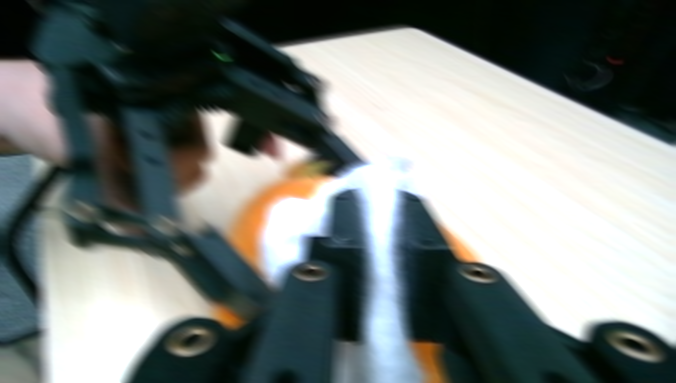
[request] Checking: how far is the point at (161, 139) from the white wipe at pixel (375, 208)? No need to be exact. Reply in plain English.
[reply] The distance is about 3 inches.
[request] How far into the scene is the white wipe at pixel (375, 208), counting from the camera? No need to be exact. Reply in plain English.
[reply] The white wipe at pixel (375, 208) sits about 4 inches away.
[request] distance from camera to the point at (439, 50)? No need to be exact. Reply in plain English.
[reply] Roughly 23 inches from the viewpoint.
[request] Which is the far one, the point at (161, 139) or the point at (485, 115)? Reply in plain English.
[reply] The more distant is the point at (485, 115).
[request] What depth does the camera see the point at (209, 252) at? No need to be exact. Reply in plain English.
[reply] The point at (209, 252) sits about 4 inches away.
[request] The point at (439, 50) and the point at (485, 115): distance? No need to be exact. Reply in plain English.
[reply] 8 inches or so.
